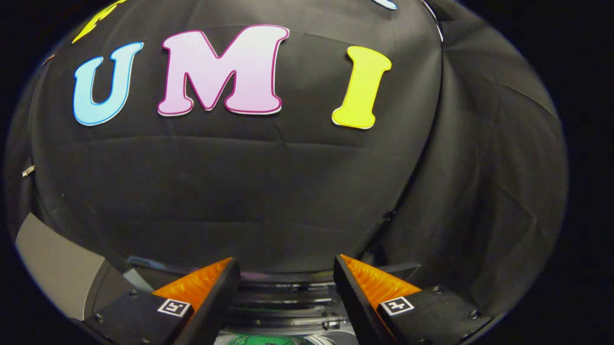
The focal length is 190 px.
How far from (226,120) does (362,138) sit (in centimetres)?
42.4

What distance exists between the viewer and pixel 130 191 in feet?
1.619

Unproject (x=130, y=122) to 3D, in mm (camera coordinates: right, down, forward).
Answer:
(-539, -196, 398)

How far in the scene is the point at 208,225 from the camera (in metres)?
0.642

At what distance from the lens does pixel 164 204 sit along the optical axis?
0.557 metres

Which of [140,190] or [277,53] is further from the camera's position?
[140,190]

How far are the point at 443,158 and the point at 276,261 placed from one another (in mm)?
880

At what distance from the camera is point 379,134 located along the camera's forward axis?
62.2 cm

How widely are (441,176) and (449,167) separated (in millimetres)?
53

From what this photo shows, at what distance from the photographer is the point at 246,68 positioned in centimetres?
43.7

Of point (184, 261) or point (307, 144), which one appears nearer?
point (307, 144)

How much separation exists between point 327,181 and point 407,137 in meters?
0.361

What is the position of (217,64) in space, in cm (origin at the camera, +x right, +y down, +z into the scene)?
(-22.9, -34.3, 41.0)

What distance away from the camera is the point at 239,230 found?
0.685 metres

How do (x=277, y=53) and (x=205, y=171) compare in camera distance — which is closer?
(x=277, y=53)

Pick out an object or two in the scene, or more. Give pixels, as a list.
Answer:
- washing machine (284, 325)
- grey panel (58, 264)

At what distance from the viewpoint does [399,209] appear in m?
0.786

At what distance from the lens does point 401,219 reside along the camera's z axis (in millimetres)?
773
